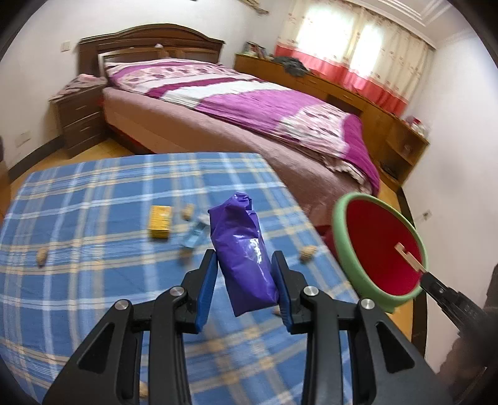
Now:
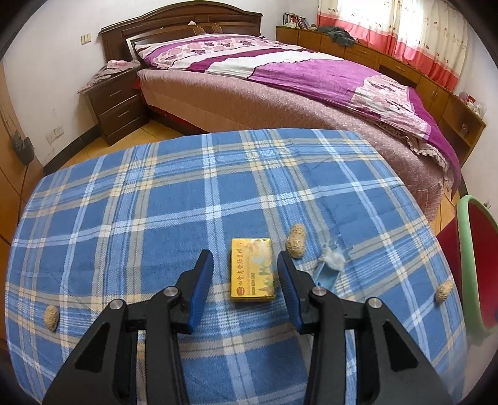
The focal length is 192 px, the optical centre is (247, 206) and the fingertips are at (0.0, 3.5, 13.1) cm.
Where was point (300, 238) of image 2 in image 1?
[190, 210]
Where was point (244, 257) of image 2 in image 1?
[156, 213]
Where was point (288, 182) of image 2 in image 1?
[192, 183]
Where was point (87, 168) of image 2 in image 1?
[69, 169]
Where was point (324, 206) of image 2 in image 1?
[210, 196]
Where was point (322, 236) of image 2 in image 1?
[203, 210]
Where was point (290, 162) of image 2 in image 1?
[196, 173]
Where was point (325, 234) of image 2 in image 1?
[205, 209]
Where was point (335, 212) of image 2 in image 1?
[218, 199]
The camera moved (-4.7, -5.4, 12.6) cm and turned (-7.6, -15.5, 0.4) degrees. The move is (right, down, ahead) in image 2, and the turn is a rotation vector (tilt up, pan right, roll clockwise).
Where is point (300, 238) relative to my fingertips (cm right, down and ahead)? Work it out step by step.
In image 1: (190, 210)
Lens distortion: too large to triangulate
Depth ≈ 13.8 cm
Right of the camera ≈ 4.0 cm
Down from the camera ≈ 2.4 cm
Offset = (right, down, depth) − fingertips = (4.0, 2.4, 13.8) − (0.0, 3.5, 13.1) = (4.0, -1.1, 0.7) cm
Between the fingers? maybe
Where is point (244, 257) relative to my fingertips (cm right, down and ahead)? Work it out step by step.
In image 1: (156, 213)
Lens distortion: small
With the camera's turn undone = (156, 213) rotated by (7.6, 15.5, -0.4) degrees = (213, 188)
Shift in y = 188 − 257 = -69 px
Pixels from centre = 188 − 206 = -18 px
Depth = (focal length × move down − pixels from centre × move ahead) ÷ shift = (192 × (-5.4) − (-18) × 12.6) ÷ (-69) = (-1036.8 − (-226.8)) ÷ (-69) = -810 ÷ (-69) = 11.7 cm
Right of the camera = (x − centre x) × depth ÷ focal length = (244 − 247) × 11.7 ÷ 192 = -0.2 cm
Down from the camera = (y − centre y) × depth ÷ focal length = (257 − 206) × 11.7 ÷ 192 = 3.1 cm
Offset = (right, down, depth) − fingertips = (-0.2, 3.1, 11.7) − (0.0, 3.5, 13.1) = (-0.2, -0.4, -1.4) cm
Between the fingers? yes
